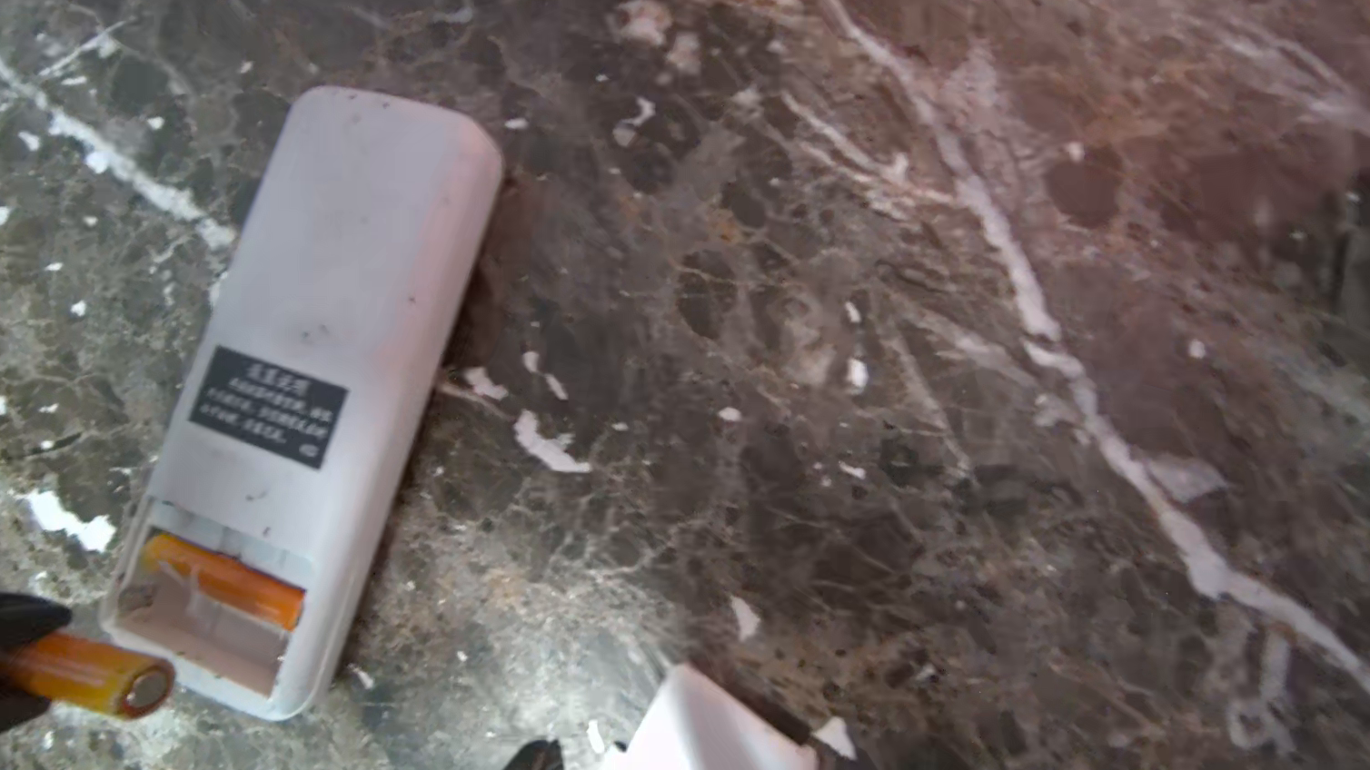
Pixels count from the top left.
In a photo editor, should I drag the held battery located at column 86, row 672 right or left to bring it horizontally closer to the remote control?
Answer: right
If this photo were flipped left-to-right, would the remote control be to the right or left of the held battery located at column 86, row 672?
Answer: left
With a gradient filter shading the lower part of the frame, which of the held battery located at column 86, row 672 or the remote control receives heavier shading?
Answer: the held battery
